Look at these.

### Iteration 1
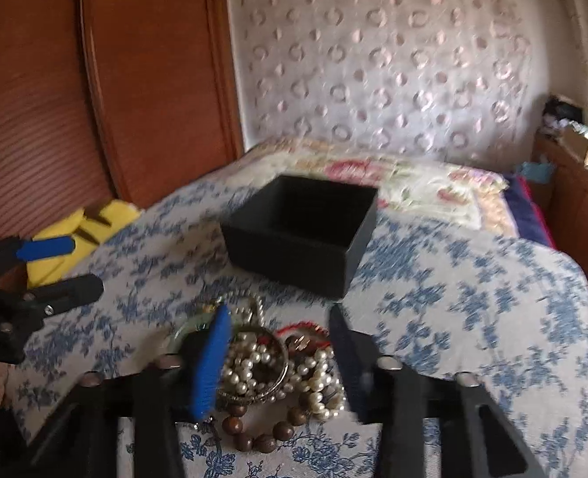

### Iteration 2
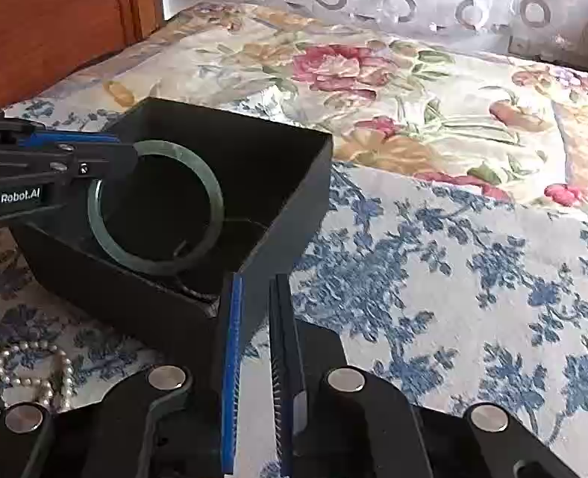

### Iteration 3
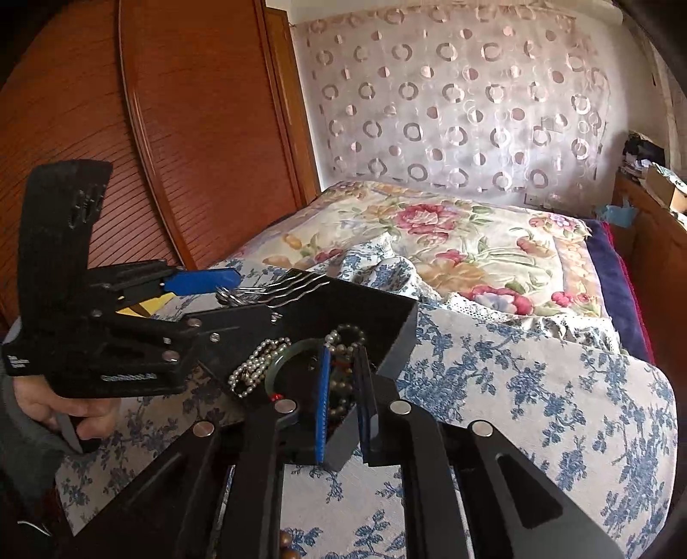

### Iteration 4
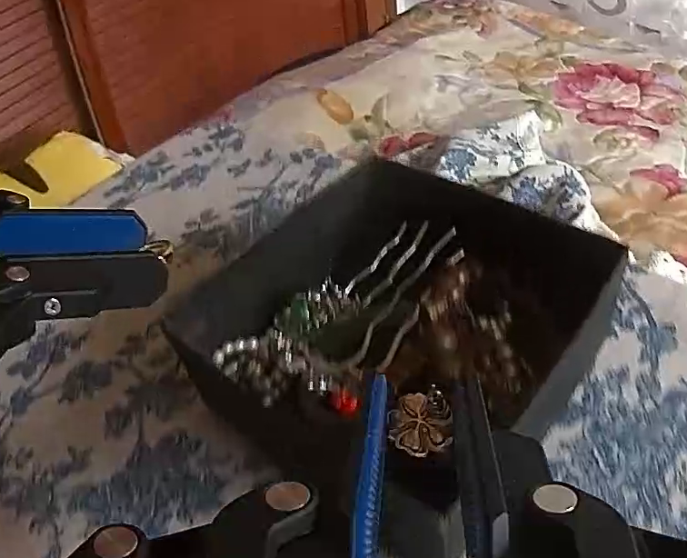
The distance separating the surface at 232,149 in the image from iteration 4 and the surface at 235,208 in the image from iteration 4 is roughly 77 mm.
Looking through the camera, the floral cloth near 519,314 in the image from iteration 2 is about 223 mm away.
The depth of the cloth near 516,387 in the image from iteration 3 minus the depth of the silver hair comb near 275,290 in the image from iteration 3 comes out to -74 mm.
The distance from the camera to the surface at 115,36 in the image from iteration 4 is 847 mm.
